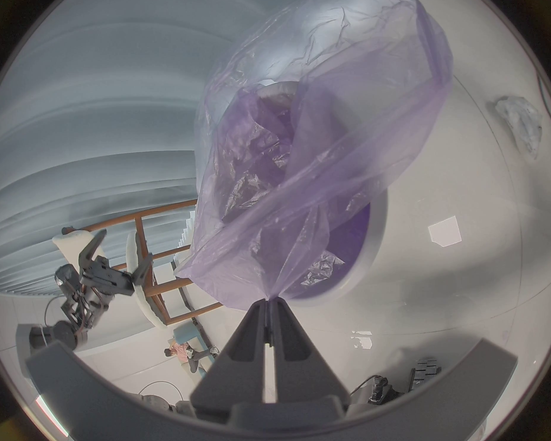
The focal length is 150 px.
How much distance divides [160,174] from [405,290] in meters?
0.84

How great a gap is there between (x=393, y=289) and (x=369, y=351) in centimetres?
22.7

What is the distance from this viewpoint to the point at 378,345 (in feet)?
0.95

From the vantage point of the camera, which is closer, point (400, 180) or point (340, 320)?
point (400, 180)

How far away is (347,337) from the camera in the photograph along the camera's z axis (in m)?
0.36

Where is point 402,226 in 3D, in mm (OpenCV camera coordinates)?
(243, 10, 242)

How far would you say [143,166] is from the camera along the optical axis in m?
0.43

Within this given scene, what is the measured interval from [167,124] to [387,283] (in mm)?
709

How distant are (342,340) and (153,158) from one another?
0.89 m

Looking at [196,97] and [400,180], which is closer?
[400,180]

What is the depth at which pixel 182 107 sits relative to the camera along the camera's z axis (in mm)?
361

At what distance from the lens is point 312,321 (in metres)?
0.46

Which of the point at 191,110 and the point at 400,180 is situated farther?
the point at 191,110

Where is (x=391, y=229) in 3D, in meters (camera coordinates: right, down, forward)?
(0.229, 0.016, 0.259)

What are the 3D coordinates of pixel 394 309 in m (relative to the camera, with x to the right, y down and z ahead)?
(0.275, 0.202, 0.266)

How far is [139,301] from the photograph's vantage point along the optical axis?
1.013 feet

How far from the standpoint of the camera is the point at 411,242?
233 mm

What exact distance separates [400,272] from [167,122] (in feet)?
2.31

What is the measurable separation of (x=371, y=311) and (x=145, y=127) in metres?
0.78

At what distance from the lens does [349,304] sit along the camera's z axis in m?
0.35

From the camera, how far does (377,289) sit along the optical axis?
0.966 ft
